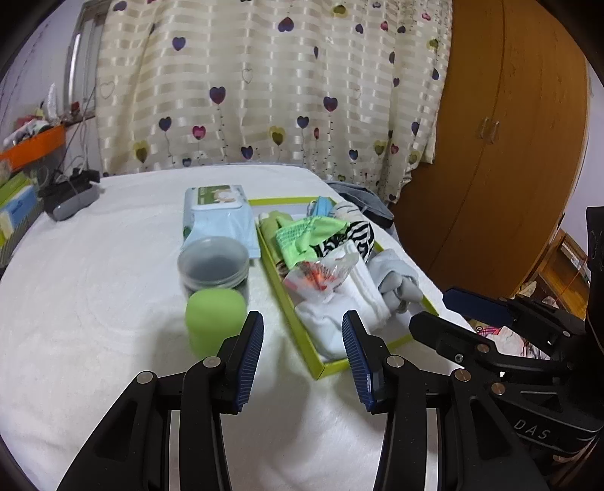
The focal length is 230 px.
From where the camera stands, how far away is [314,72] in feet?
1.980

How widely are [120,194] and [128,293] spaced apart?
0.315 meters

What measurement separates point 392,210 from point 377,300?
3.422 feet

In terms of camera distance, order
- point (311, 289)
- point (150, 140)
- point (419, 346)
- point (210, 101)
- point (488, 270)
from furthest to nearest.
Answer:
1. point (488, 270)
2. point (210, 101)
3. point (150, 140)
4. point (419, 346)
5. point (311, 289)

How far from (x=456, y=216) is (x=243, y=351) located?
1.024m

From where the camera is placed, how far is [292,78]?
23.91 inches

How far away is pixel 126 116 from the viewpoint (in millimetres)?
438

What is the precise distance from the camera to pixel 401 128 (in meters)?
0.823

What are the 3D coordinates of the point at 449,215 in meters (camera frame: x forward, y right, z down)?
(0.854, 0.643, -0.179)

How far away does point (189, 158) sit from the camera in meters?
0.651

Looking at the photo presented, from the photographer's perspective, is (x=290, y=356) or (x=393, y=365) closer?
(x=393, y=365)

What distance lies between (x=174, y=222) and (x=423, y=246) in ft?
3.432

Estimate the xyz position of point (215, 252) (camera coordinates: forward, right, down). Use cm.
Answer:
(21.1, -8.2, -0.4)

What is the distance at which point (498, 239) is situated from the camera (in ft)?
2.132

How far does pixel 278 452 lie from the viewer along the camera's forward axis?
0.130 m

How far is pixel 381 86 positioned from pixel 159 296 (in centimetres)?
100.4

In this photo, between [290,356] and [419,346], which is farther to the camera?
[419,346]

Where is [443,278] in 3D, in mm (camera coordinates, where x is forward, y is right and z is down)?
(925, 654, 101)

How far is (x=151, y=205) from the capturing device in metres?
0.366

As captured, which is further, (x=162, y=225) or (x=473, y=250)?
(x=473, y=250)

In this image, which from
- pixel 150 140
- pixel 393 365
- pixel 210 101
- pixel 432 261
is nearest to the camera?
pixel 393 365

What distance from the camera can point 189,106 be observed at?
55.0cm

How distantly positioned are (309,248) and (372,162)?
2.818ft
